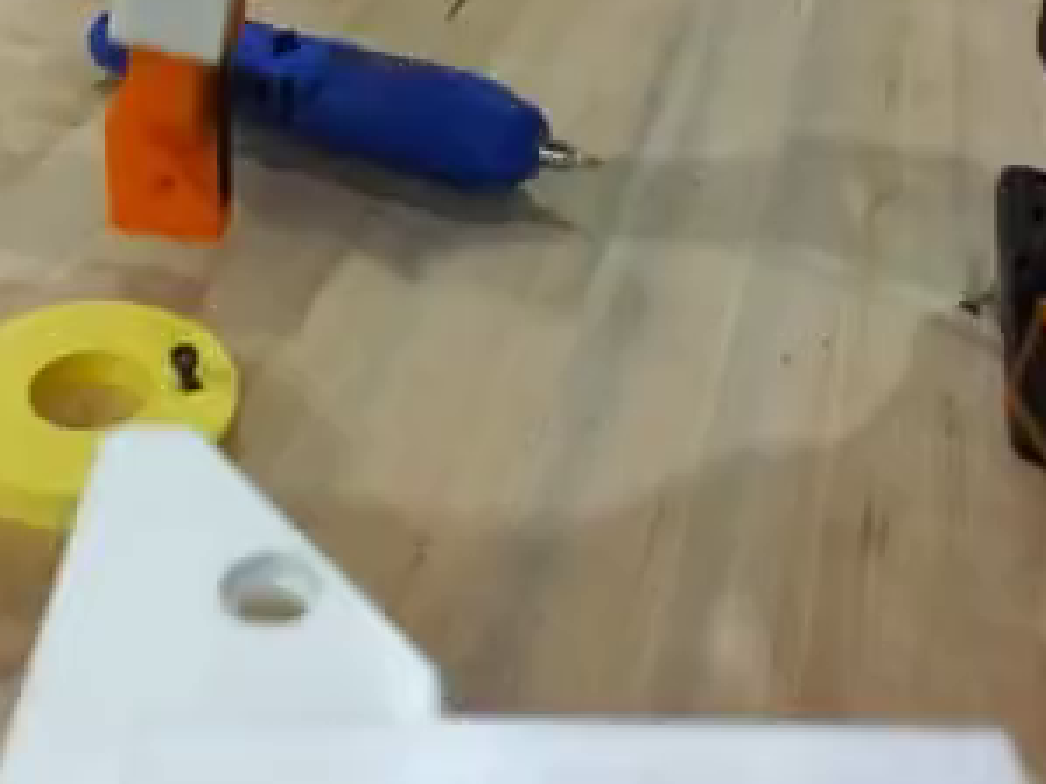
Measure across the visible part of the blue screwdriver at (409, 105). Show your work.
True size ≈ 4.4 cm
Endpoints: (392, 169), (420, 64)
Apparent size = √((420 − 392)² + (169 − 64)²) = 109 px
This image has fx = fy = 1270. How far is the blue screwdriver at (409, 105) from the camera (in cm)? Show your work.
Depth = focal length × true size ÷ apparent size = 1270 × 4.4 ÷ 109 = 51.3 cm
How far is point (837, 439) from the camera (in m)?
0.431
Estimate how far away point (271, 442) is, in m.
0.402
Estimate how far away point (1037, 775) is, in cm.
33.1
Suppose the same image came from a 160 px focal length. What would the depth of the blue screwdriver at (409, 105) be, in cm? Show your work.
Depth = focal length × true size ÷ apparent size = 160 × 4.4 ÷ 109 = 6.5 cm
